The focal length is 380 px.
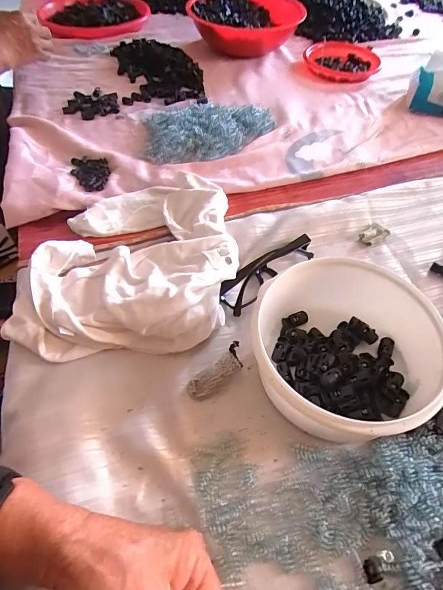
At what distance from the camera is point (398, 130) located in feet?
2.039

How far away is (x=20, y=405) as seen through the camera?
0.352m

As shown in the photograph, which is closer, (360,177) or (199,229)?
(199,229)

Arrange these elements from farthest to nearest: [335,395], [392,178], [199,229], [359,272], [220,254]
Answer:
[392,178]
[199,229]
[220,254]
[359,272]
[335,395]

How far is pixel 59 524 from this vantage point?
0.750ft

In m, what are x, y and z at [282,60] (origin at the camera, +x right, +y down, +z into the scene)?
(0.146, -0.561, 0.872)

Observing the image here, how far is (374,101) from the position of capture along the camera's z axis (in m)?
0.696

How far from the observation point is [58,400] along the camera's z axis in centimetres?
34.3

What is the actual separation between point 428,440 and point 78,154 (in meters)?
0.609

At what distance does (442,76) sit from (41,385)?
770 millimetres

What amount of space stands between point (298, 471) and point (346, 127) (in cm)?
57.1

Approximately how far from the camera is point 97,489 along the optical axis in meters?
0.303

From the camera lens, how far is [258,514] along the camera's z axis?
29.4 cm

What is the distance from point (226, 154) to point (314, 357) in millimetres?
381

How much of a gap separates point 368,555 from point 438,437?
0.108 meters

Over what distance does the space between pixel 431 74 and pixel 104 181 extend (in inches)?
23.03

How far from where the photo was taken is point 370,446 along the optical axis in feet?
1.049

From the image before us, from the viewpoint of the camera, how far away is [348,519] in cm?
28.8

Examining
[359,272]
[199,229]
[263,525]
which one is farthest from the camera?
[199,229]

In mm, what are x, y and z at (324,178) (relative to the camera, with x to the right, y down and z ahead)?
(155, -174, 553)

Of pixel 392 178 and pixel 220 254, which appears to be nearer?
pixel 220 254

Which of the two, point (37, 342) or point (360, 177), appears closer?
point (37, 342)

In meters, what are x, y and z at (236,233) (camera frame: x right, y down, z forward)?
(0.019, -0.076, 0.460)
